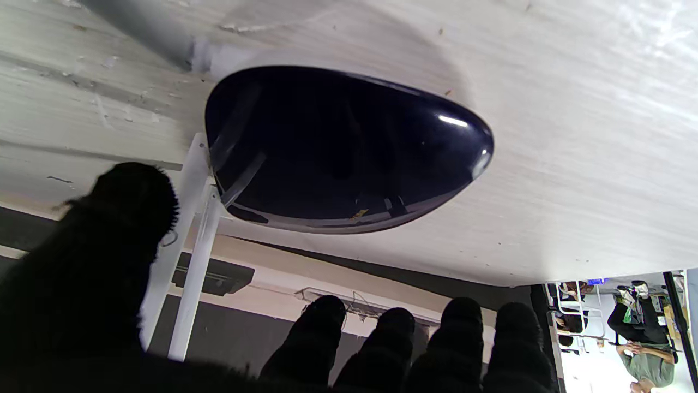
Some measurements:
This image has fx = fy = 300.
Point (646,163) further away than point (319,33)? Write 1 for yes and 0 for no.
1

How far does the camera sit from point (34,91)?
around 6.2in

How far is point (504,60) from me, looking through this camera?
around 4.2in

How far is point (556,214) from where the picture was taken?
around 8.7in

Does the camera see point (505,22) from a shorter distance than point (221,147)? Write 1 for yes and 0 for no.
1

dist point (646,163) to point (221,147)?
around 8.6in

